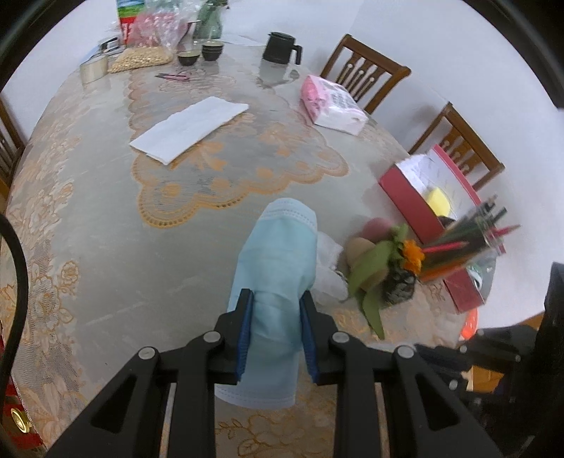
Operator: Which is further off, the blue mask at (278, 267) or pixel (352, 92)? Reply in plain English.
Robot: Of the blue mask at (278, 267) and pixel (352, 92), the one farther from the camera is pixel (352, 92).
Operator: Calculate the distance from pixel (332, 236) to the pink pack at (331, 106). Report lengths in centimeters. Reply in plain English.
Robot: The real-world distance between pixel (332, 236) and the pink pack at (331, 106) is approximately 25.1 centimeters.
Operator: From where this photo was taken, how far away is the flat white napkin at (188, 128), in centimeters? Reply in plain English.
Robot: The flat white napkin at (188, 128) is at a depth of 26.1 centimeters.
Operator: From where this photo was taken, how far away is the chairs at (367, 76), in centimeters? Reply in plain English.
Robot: Measured from the camera, the chairs at (367, 76) is 74.8 centimeters away.
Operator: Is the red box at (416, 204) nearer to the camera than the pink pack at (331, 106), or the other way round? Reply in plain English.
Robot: Between the pink pack at (331, 106) and the red box at (416, 204), the one more in the foreground is the red box.
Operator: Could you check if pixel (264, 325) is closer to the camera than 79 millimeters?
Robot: no
